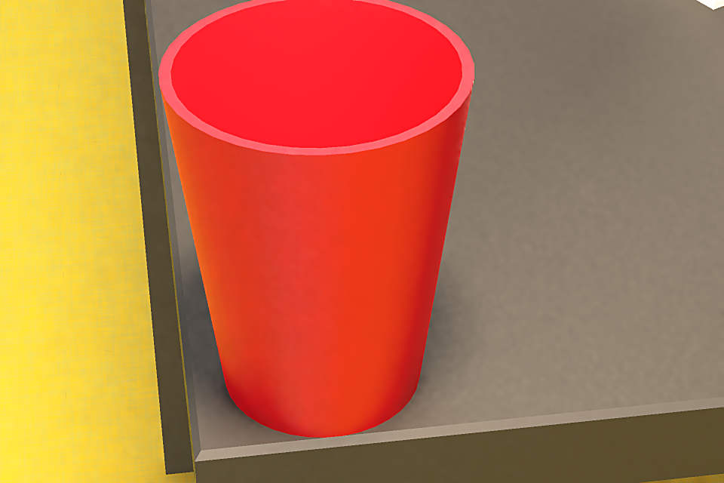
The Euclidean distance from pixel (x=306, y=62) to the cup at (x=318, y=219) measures 2.8 in.
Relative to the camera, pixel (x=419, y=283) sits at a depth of 18.1 in.
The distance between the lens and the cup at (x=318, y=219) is 16.8 in.
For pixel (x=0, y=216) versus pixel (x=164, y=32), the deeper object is pixel (x=0, y=216).
